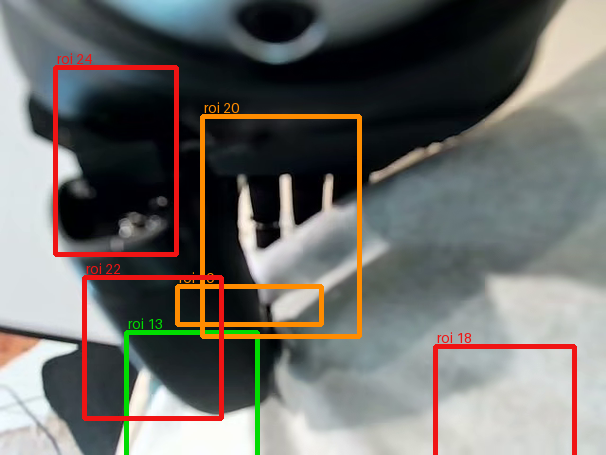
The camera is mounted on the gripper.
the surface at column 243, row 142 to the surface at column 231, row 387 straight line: 70 mm
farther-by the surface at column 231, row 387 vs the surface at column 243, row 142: 26 mm
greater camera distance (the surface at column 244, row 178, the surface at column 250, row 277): The surface at column 244, row 178
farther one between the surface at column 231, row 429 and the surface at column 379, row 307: The surface at column 231, row 429
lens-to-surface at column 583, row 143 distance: 97 mm
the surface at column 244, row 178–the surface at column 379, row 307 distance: 63 mm
